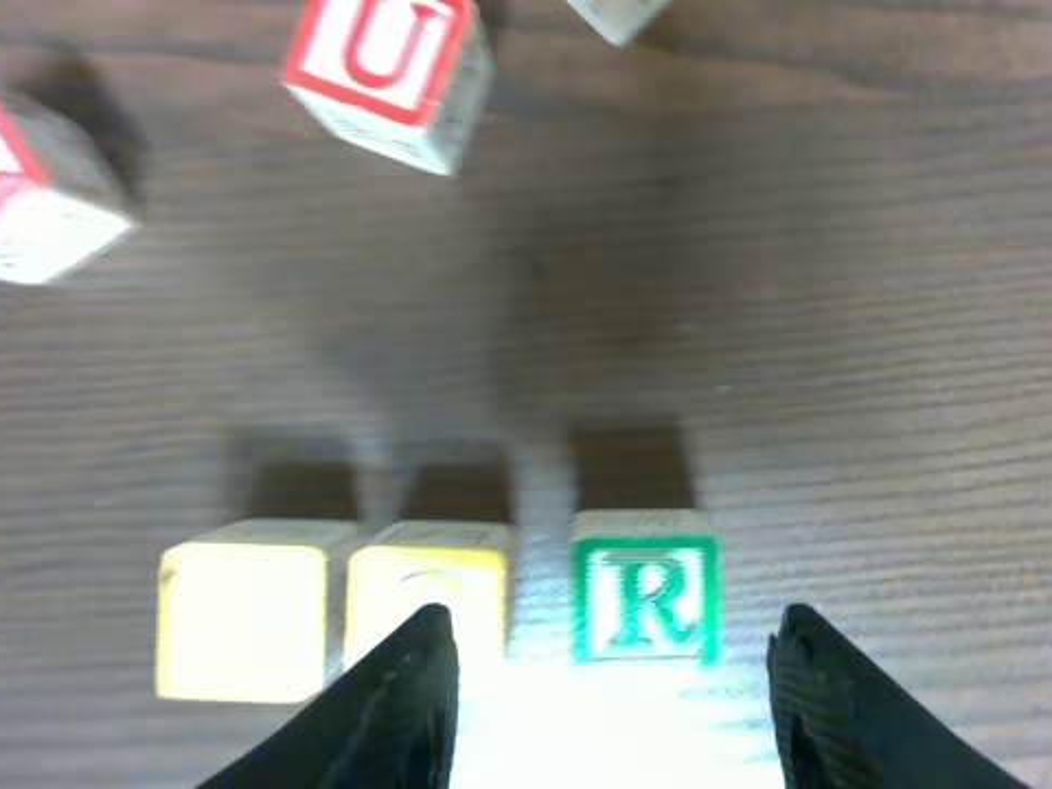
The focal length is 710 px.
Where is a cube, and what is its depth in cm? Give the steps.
Pixel: (16, 209)
Edge pixels: (18, 95), (18, 283)
Size in the image = 283 - 95 = 188 px
Physical size ≈ 4.0 cm
Distance = focal length * physical size / size in the image = 710 * 4.0 / 188 = 15.1 cm
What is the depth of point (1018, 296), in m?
0.177
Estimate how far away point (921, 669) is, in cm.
17.6
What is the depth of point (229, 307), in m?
0.169
